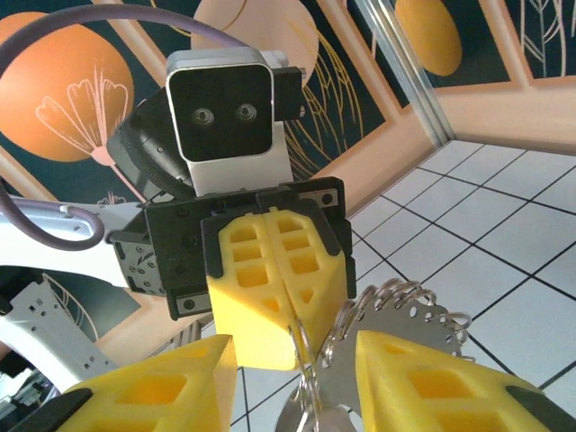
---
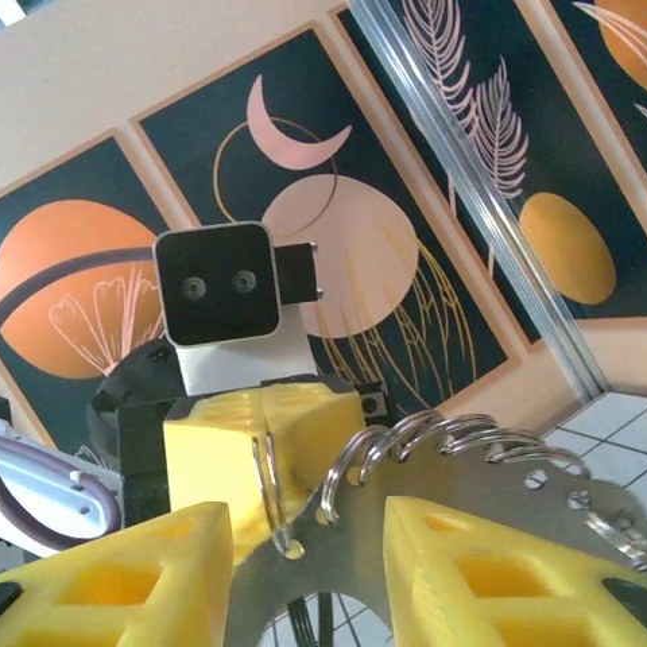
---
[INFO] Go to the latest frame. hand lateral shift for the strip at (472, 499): right by 35 mm
